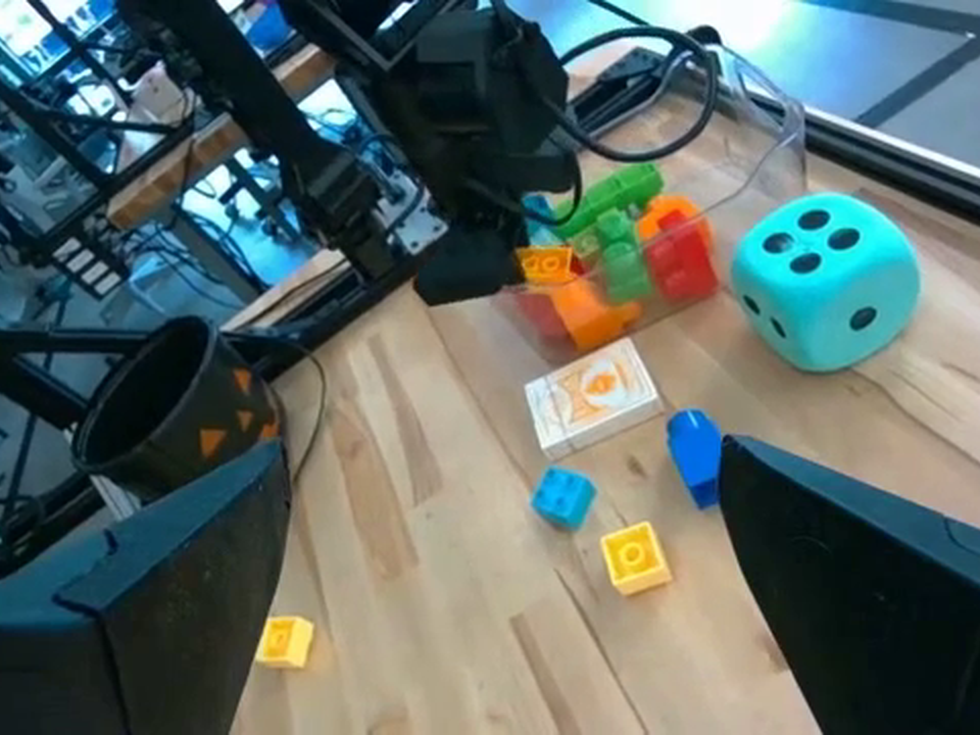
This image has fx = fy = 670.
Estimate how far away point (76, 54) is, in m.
2.49
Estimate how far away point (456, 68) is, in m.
0.35
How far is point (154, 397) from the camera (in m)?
0.69
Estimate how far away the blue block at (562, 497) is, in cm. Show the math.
True span ≈ 3.6 cm
Endpoints: (551, 521), (575, 473)
Span in the image = √((575 − 551)² + (521 − 473)²) = 54 px
Depth = focal length × true span / span in the image = 670 × 3.6 / 54 = 44.7 cm
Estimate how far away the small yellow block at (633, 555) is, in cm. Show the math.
True span ≈ 3.6 cm
Endpoints: (625, 530), (645, 588)
Span in the image = √((645 − 625)² + (588 − 530)²) = 61 px
Depth = focal length × true span / span in the image = 670 × 3.6 / 61 = 39.5 cm
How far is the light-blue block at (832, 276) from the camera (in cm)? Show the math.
True span ≈ 10.3 cm
Endpoints: (755, 328), (901, 231)
Span in the image = √((901 − 755)² + (328 − 231)²) = 175 px
Depth = focal length × true span / span in the image = 670 × 10.3 / 175 = 39.4 cm
